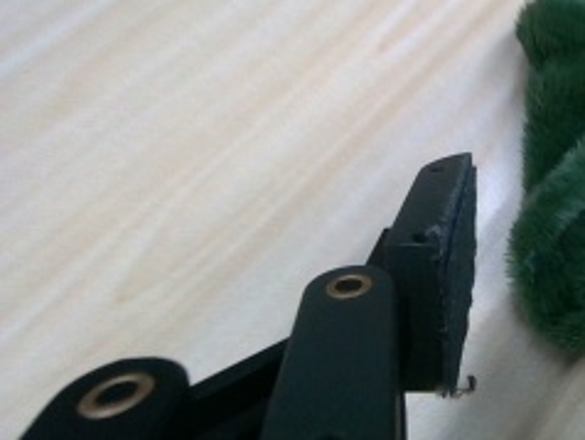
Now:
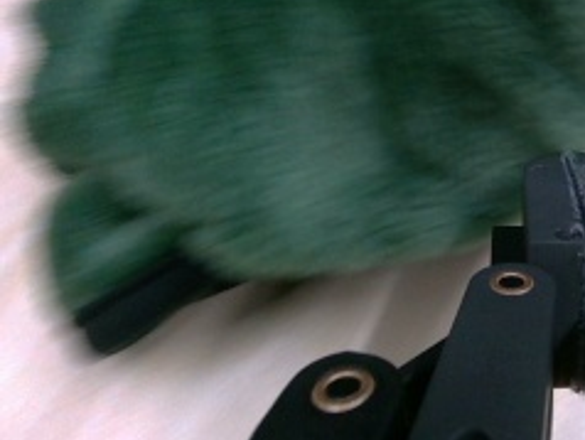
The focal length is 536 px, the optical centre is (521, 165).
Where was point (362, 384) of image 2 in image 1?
on the gripper
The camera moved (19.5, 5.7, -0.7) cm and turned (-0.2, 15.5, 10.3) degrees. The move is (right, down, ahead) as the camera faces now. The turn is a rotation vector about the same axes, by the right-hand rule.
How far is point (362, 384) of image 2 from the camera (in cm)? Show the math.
In image 1: it moves with the camera, so can't triangulate
Depth ≈ 5.7 cm
